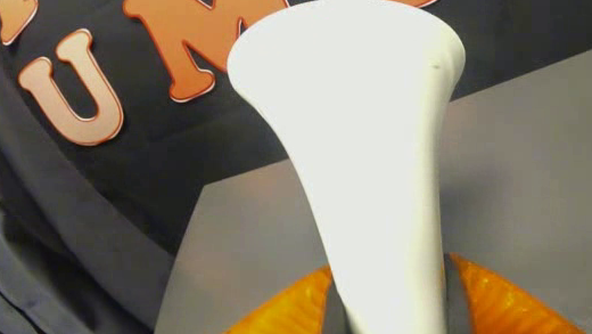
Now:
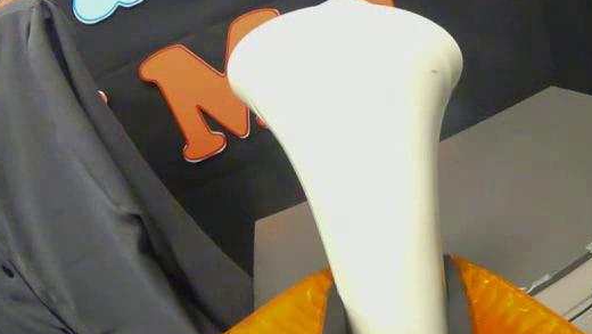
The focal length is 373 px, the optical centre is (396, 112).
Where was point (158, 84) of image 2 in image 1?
[143, 20]
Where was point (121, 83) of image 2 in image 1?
[105, 21]
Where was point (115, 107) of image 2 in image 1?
[97, 48]
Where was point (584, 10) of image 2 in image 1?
out of view
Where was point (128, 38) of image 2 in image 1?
out of view
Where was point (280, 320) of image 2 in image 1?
on the gripper
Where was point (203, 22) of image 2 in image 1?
out of view
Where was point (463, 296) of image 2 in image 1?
on the gripper
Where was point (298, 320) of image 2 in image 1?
on the gripper
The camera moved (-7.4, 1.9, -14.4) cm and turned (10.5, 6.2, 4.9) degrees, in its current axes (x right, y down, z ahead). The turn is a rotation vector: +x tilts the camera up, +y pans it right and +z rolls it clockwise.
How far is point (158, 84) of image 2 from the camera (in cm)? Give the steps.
Match in image 1: (143, 20)
Lens distortion: too large to triangulate
Depth ~ 78.8 cm
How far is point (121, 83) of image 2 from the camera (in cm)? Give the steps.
Match in image 1: (105, 21)
Lens distortion: too large to triangulate
Depth ~ 74.4 cm
